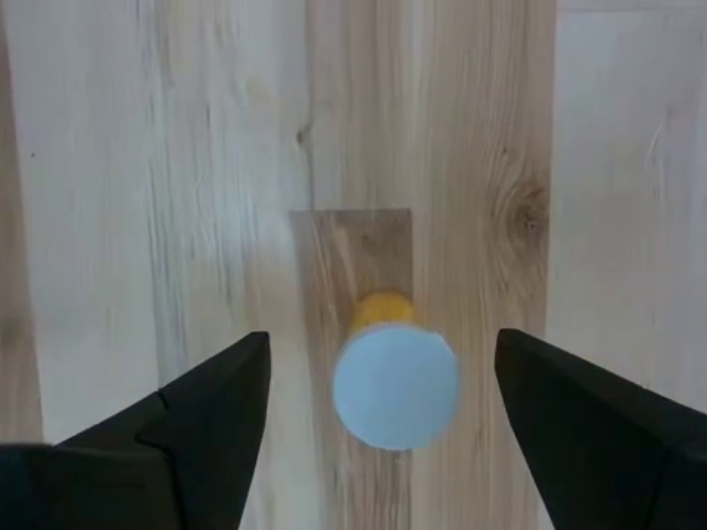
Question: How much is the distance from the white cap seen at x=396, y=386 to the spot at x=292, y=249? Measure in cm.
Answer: I get 7.4 centimetres.

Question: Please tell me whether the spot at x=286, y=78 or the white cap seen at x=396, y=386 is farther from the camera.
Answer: The spot at x=286, y=78, I'd say.

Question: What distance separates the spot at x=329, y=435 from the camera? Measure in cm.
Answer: Close to 16.5 centimetres.

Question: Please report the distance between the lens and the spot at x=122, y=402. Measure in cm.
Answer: Maybe 16.5 centimetres.

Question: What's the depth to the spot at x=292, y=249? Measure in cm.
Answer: Roughly 15.9 centimetres.

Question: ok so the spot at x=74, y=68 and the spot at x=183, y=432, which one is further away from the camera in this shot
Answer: That's the spot at x=74, y=68.

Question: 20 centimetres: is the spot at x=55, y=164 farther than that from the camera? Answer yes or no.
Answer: No.

